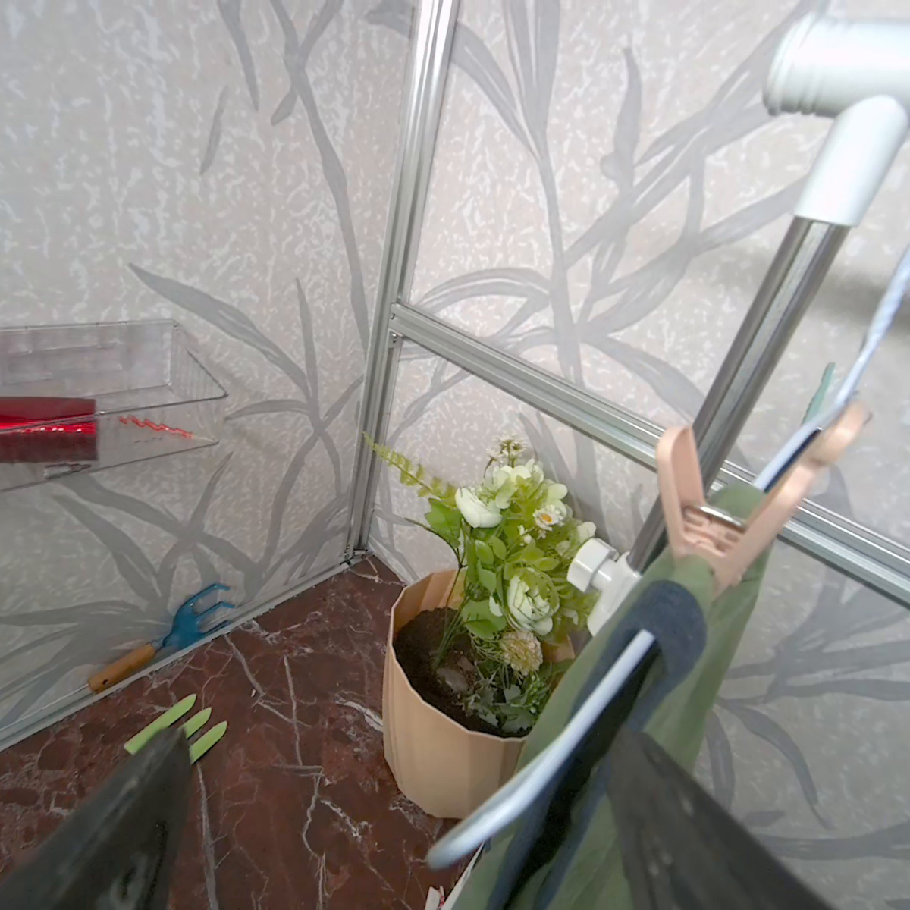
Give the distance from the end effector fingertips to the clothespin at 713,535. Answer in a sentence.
The clothespin at 713,535 is located 104 millimeters from the end effector's fingertips.
